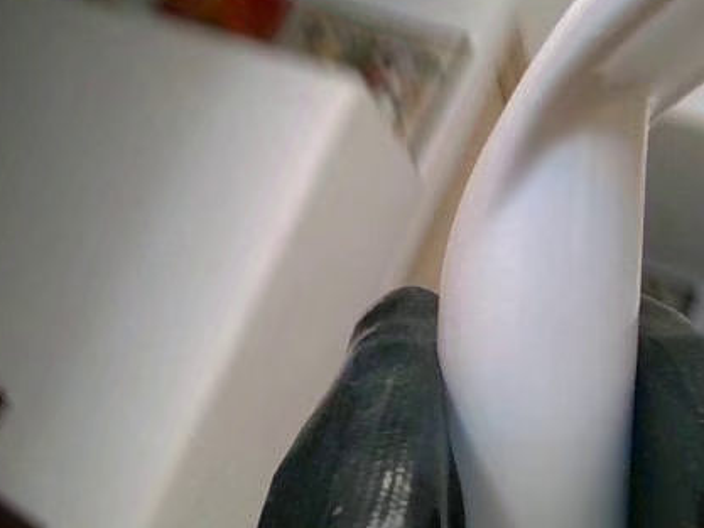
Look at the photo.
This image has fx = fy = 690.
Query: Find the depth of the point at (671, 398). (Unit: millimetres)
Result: 61 millimetres.
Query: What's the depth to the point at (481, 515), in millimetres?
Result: 68 millimetres.
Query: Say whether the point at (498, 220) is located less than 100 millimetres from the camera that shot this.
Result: Yes.
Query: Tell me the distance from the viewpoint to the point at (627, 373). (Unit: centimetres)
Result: 6.5 centimetres.
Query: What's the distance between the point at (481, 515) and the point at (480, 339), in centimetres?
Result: 1.8 centimetres.
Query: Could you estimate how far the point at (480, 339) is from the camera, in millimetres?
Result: 67 millimetres.
